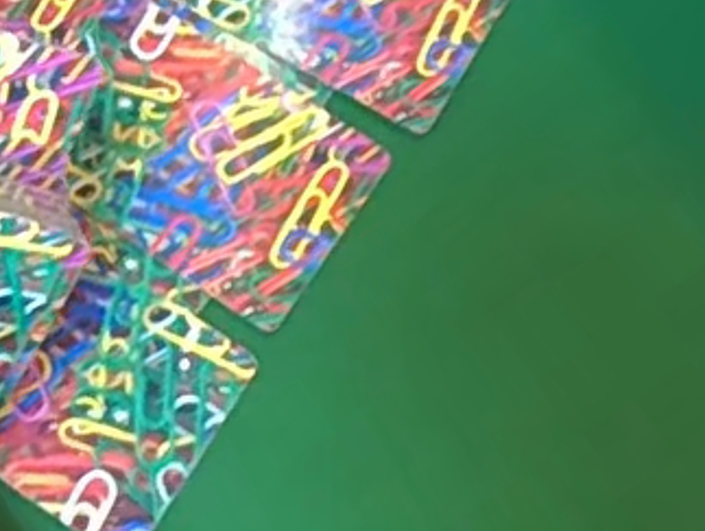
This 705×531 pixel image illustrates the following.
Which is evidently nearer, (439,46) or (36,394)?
(36,394)

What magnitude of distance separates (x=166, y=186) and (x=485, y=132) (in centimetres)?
8.4

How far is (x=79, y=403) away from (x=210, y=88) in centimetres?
8.8

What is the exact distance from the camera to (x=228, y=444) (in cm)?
29.5

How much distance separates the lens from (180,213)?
307 millimetres

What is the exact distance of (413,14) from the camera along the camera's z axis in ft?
1.074

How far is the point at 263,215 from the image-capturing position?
1.016ft

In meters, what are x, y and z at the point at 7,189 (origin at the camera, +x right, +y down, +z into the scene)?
(-0.069, -0.015, 0.242)

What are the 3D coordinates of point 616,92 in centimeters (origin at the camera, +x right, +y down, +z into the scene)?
(6.9, -4.5, 32.7)

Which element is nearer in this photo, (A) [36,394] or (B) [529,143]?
(A) [36,394]

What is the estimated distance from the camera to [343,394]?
0.302m

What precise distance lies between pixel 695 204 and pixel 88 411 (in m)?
0.160

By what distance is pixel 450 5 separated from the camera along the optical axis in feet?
1.081

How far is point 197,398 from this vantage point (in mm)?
296

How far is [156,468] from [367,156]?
95 millimetres

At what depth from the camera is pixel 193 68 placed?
319 mm

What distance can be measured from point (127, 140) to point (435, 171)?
80 millimetres

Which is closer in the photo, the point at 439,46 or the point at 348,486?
the point at 348,486

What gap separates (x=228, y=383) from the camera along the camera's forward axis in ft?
0.978

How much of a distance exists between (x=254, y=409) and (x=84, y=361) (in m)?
0.043

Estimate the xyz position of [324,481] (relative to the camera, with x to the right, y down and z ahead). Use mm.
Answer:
(-7, 51, 295)
